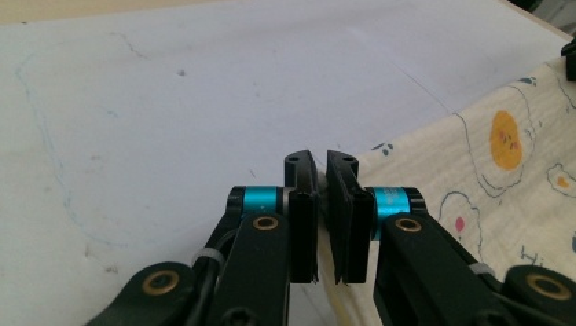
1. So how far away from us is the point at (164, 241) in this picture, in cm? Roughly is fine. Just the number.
15
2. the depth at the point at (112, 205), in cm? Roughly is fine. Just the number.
15
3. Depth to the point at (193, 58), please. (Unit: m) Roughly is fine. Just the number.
0.23
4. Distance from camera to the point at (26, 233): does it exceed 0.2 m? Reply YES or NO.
NO
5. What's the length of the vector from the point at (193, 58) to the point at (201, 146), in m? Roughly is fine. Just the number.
0.09
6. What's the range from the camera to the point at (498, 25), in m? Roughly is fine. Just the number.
0.41
